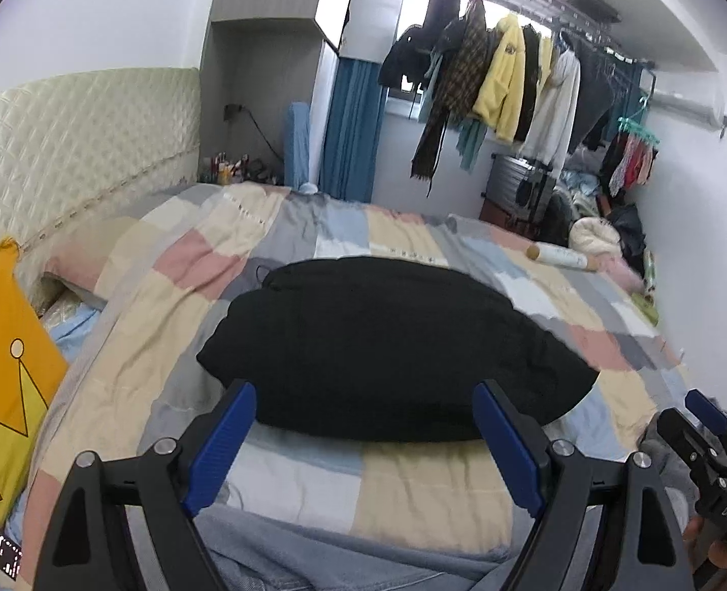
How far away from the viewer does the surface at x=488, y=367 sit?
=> Around 0.381 metres
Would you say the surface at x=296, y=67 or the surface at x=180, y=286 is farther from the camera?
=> The surface at x=296, y=67
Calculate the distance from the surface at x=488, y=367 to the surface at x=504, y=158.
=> Around 2.236 metres
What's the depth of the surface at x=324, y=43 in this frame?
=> Around 1.157 metres
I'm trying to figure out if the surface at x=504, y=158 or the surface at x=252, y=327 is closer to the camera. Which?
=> The surface at x=252, y=327
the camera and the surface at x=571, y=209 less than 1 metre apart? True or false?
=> False
